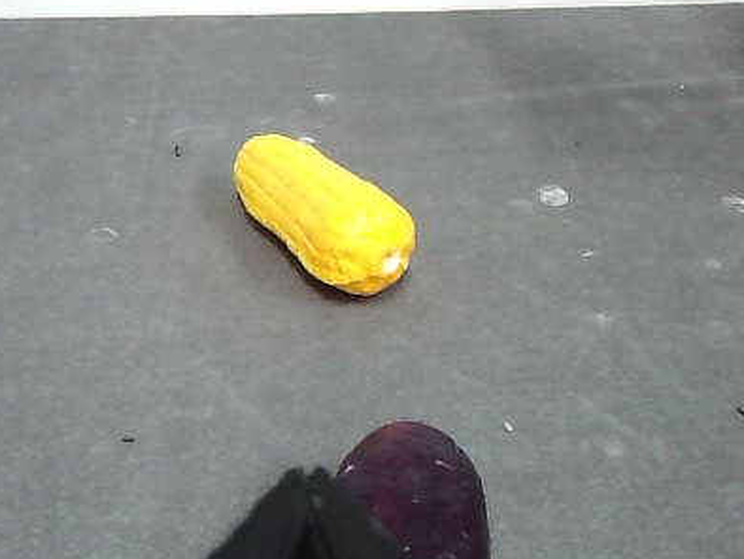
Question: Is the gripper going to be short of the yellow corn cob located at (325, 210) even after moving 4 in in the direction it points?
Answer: yes

